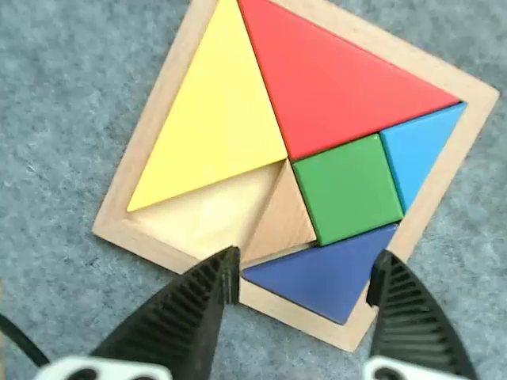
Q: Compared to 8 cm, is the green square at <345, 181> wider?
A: nope
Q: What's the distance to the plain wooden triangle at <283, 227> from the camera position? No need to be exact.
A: about 14 cm
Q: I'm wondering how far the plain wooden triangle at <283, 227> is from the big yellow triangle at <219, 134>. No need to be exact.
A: about 4 cm
